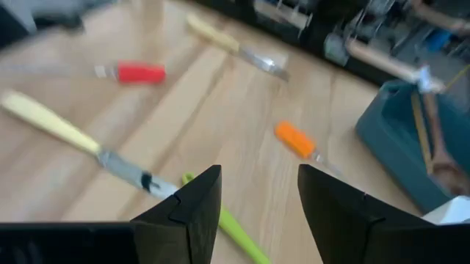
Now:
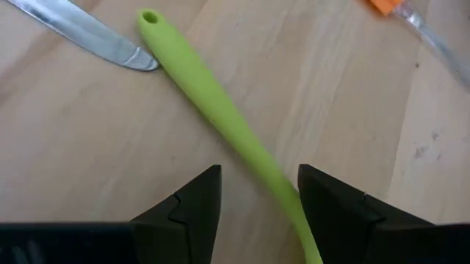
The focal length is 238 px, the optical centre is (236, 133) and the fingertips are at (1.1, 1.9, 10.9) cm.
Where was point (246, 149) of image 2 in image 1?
[245, 244]
